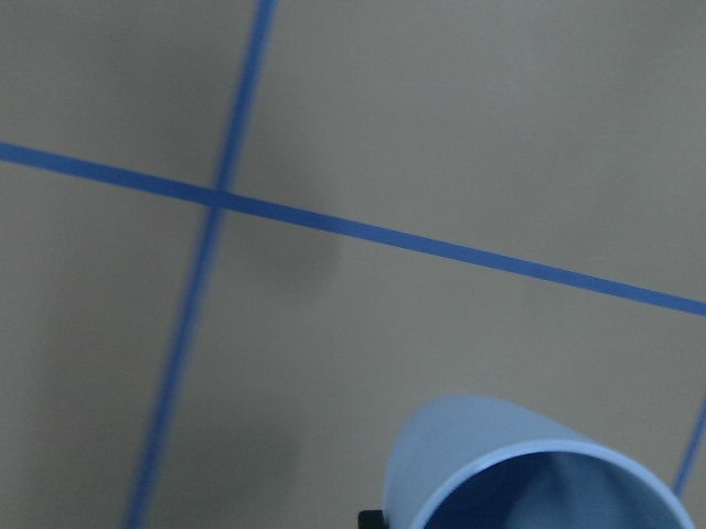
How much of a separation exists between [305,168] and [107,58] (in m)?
0.123

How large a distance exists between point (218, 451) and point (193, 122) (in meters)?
0.204

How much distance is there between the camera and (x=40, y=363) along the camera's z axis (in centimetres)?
29.9

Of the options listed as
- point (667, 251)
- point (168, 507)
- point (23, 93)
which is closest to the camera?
point (23, 93)

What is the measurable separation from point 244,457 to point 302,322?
97 mm

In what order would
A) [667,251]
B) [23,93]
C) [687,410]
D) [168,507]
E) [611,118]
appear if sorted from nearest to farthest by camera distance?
[23,93]
[168,507]
[611,118]
[667,251]
[687,410]

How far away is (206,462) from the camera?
32.8cm

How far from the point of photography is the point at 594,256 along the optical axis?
0.362 meters

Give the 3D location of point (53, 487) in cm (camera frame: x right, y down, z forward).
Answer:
(-18.3, 13.4, 31.1)

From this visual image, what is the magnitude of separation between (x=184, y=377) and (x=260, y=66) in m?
0.193

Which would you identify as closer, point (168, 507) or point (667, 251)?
point (168, 507)

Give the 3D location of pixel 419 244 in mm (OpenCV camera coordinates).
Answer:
(43, -15, 335)

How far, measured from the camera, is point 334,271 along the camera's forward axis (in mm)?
327

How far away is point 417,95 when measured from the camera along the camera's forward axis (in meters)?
0.320

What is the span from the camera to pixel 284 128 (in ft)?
1.007

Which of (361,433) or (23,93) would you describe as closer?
(23,93)

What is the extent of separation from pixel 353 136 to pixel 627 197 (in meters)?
0.200

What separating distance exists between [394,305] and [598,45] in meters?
0.219

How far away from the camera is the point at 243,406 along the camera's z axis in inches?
12.90

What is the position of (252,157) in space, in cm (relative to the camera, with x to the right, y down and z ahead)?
(-6.0, -6.6, 30.6)

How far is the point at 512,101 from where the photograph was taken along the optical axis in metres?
0.333

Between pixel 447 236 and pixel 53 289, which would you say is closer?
pixel 53 289

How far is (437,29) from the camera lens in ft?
1.039
